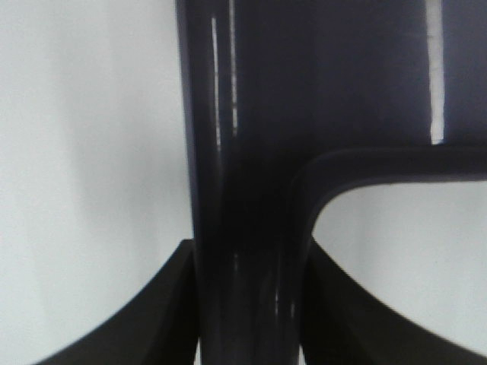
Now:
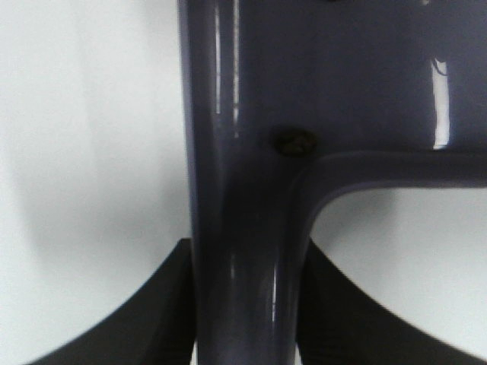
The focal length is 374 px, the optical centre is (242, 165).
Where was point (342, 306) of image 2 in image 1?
on the gripper
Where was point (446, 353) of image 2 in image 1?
on the gripper
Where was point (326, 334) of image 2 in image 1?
on the gripper
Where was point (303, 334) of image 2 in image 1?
on the gripper
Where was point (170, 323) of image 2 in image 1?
on the gripper
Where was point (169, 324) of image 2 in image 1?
on the gripper
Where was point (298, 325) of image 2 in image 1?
on the gripper
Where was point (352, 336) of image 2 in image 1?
on the gripper
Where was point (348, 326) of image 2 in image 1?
on the gripper
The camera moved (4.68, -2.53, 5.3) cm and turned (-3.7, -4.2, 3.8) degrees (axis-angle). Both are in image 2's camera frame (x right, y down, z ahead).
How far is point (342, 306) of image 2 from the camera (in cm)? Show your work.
Match in image 1: it moves with the camera, so can't triangulate
Depth ~ 7.9 cm
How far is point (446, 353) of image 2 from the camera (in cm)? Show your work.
Match in image 1: it moves with the camera, so can't triangulate
Depth ~ 6.1 cm
